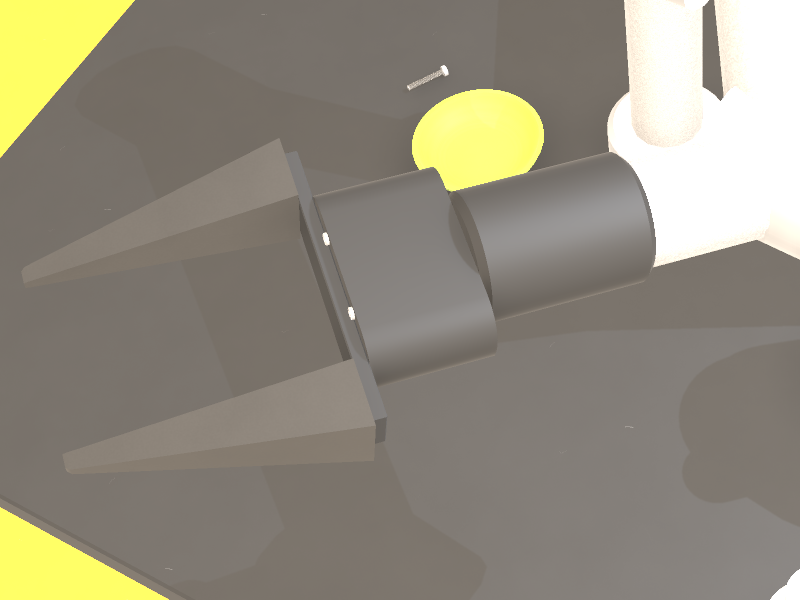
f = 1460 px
how far is it the bowl located at (478,138) to pixel (671,120)
[cm]
14.7
How far away does the bolt located at (430,77) sit from the point where this was shot? [cm]
103.6
In this photo, does the bowl located at (478,138) lie less than 50 cm from the point the shot was taken from? Yes or no?
No
